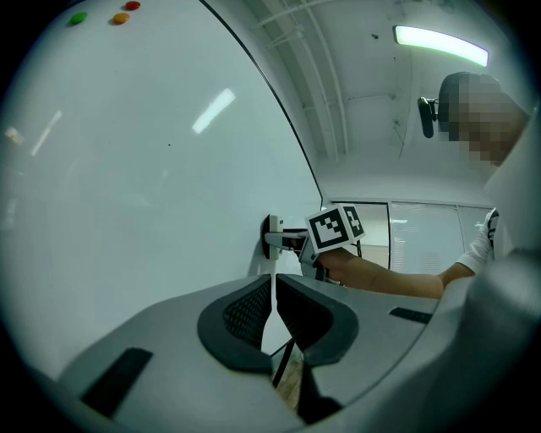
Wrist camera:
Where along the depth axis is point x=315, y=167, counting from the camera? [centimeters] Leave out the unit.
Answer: 228.5
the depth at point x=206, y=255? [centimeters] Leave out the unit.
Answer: 18.9
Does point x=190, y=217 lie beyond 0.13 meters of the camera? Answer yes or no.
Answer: yes
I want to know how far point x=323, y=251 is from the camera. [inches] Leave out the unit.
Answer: 7.6
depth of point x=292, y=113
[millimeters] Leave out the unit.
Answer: 1356
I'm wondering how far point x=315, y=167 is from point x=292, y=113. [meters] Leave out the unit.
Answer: 1.161
